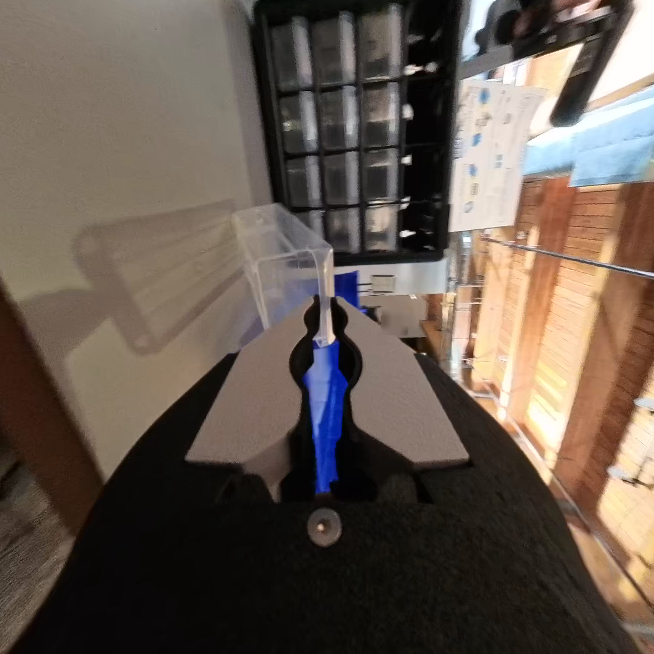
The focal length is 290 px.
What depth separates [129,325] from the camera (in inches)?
5.12

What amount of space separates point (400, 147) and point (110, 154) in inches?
11.78

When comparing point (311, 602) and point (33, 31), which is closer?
point (311, 602)

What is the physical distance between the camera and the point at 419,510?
51 mm

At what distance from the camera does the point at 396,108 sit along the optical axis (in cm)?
31.3

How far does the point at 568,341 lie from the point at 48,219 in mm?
4972

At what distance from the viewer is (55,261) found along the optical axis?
100 millimetres

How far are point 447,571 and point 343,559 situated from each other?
0.63 inches

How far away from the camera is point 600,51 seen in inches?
12.65

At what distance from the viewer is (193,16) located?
192mm

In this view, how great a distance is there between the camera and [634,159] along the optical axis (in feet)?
6.170

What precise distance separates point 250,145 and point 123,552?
0.327 metres

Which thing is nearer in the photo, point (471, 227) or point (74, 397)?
point (74, 397)

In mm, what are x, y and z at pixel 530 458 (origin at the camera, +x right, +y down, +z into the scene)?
(3030, 1952, 4240)

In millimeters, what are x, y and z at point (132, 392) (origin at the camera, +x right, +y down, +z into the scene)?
(-87, 29, 130)

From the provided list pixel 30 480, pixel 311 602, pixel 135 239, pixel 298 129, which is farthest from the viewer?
pixel 298 129

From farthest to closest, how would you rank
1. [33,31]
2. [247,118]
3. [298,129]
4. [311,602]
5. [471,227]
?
[471,227] → [298,129] → [247,118] → [33,31] → [311,602]

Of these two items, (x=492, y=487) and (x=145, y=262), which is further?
(x=145, y=262)

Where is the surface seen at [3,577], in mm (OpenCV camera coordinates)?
(-675, 523, 605)

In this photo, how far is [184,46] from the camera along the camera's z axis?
0.590 ft

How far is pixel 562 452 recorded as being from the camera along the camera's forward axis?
3.523 m

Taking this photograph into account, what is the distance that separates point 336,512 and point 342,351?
0.059 m

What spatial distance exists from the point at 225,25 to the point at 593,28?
0.375 metres
